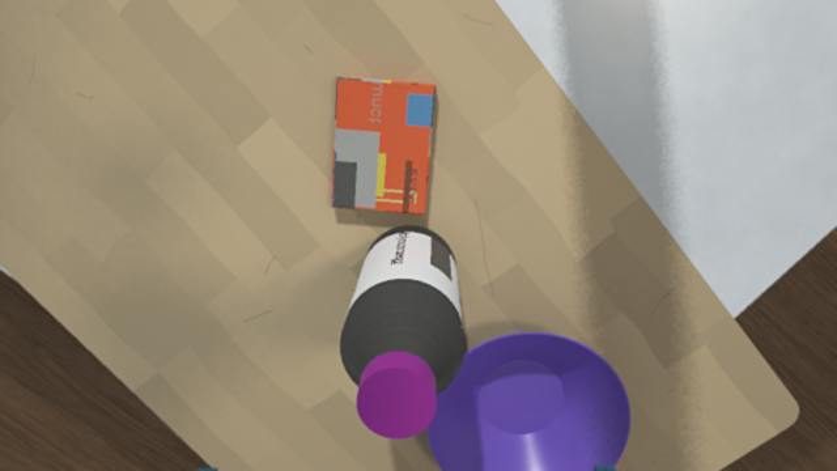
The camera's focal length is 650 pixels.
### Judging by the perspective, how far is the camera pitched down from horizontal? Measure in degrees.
74 degrees

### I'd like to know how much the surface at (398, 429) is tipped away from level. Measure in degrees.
0 degrees

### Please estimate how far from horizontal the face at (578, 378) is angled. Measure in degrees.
41 degrees

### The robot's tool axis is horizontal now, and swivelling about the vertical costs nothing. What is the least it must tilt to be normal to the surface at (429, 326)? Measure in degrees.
26 degrees

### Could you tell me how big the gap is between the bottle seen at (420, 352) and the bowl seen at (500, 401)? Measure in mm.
22 mm

